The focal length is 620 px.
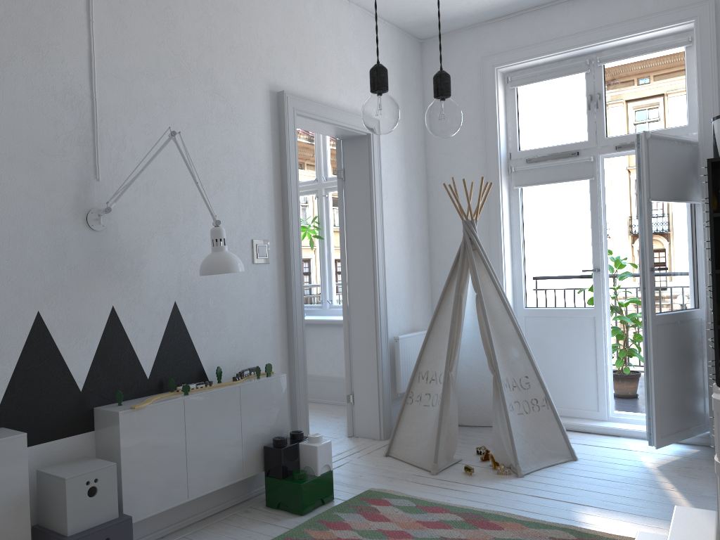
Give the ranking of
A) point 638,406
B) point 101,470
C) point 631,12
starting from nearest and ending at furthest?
point 101,470
point 631,12
point 638,406

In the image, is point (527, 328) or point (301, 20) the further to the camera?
point (527, 328)

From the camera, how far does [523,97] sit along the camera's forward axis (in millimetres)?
4527

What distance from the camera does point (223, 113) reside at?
3.18m

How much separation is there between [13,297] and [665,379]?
3353 millimetres

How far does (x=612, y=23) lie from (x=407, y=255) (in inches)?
79.9

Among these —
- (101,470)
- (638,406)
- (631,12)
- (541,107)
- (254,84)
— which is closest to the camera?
(101,470)

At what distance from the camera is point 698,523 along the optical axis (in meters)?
2.10

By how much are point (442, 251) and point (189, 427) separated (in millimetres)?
2627

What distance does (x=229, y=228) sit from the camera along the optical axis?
125 inches

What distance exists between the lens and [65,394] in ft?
8.06

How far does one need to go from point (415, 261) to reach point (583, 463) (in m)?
1.84

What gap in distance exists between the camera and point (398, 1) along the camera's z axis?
4143 mm

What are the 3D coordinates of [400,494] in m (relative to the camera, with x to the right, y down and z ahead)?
(0.20, 1.11, 3.14)

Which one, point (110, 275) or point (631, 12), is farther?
point (631, 12)

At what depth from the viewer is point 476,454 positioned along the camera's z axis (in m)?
3.79

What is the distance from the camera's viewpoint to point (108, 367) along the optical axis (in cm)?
262

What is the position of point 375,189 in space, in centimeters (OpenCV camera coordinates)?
(10, -58, 419)

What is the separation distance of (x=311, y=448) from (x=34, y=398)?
127 cm

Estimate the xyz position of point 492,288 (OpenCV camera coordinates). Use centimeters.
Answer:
(82, 8, 384)

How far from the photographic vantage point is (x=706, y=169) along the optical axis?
3.71m

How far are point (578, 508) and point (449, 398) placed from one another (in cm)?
95

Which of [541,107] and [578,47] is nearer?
[578,47]
